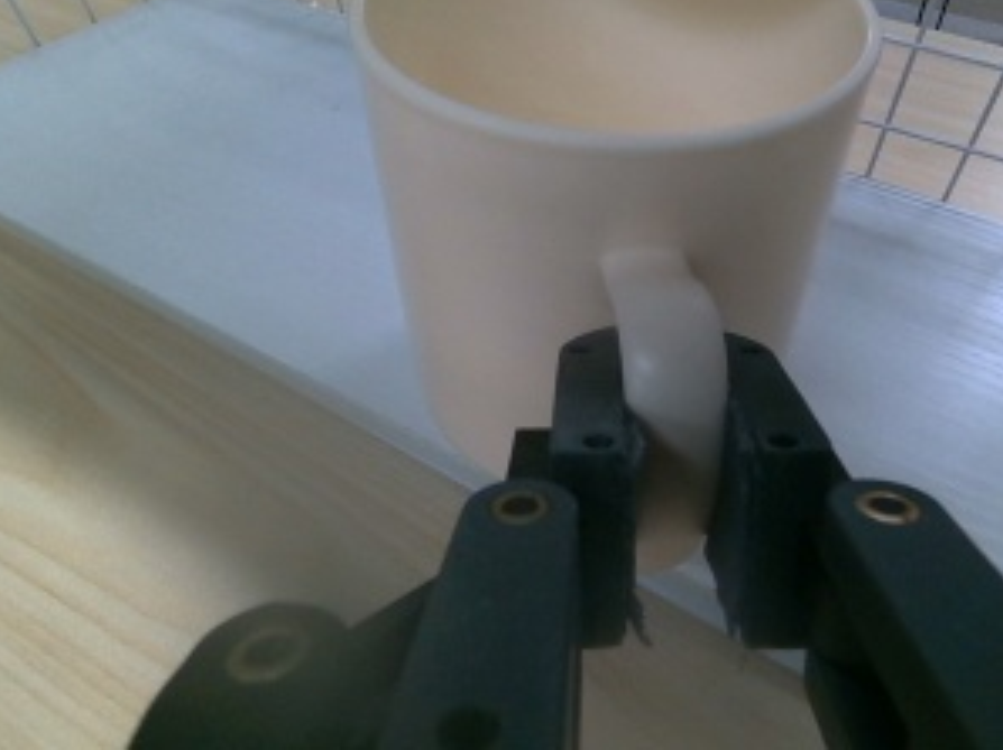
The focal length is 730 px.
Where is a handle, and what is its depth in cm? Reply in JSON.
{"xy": [668, 314], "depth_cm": 8.4}
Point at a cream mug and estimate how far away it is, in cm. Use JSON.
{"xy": [587, 186], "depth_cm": 8.9}
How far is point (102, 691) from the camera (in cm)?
14.4
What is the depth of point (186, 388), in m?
0.20
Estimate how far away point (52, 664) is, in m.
0.15
